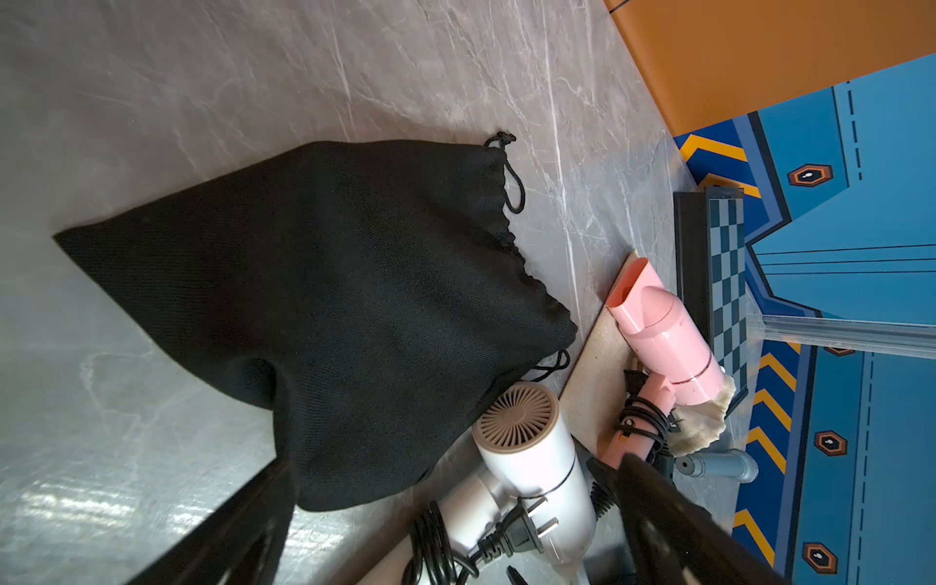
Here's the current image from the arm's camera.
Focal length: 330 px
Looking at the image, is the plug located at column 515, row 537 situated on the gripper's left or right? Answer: Right, no doubt.
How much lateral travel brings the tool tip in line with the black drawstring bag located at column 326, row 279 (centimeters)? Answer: Close to 6.6 centimeters to the left.
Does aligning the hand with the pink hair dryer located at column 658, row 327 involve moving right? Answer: Yes.
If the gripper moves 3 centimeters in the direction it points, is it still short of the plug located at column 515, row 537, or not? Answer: Yes.
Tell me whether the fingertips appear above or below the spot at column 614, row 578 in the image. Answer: In the image, the fingertips are above the spot at column 614, row 578.
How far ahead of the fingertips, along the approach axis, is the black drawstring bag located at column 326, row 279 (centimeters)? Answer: Estimated 8.6 centimeters.
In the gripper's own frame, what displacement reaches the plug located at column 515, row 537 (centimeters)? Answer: The fingertips will meet the plug located at column 515, row 537 after a gripper-frame move of 3.7 centimeters to the right, 14.1 centimeters down and 5.7 centimeters forward.
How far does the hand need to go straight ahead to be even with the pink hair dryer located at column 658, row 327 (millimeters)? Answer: Something like 213 millimeters.
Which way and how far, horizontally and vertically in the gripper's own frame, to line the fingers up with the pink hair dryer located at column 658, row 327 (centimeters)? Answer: Move the gripper 20.1 centimeters to the right and 9.3 centimeters down.
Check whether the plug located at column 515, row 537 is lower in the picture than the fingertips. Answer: Yes.
